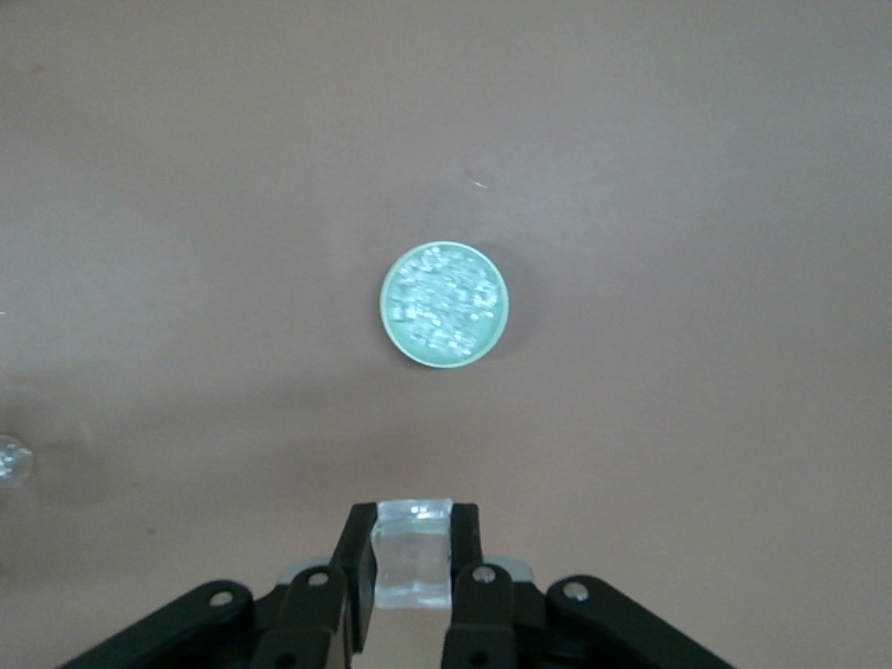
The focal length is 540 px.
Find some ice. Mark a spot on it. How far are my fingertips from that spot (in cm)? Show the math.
Where the fingertips would meet: pixel (413, 533), depth: about 16.4 cm
Ice: pixel (443, 305), depth: about 59.7 cm
Forward = object depth - fingertip depth = 59.7 - 16.4 = 43.3 cm
Right of the fingertips: about 0.5 cm
Down from the fingertips: about -9.4 cm
Straight-line distance = sqrt(forward^2 + right^2 + down^2) = sqrt(43.3^2 + 0.5^2 + (-9.4)^2) = 44.3 cm
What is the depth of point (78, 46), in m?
0.597
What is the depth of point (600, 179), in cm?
61.3
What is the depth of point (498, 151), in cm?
61.0
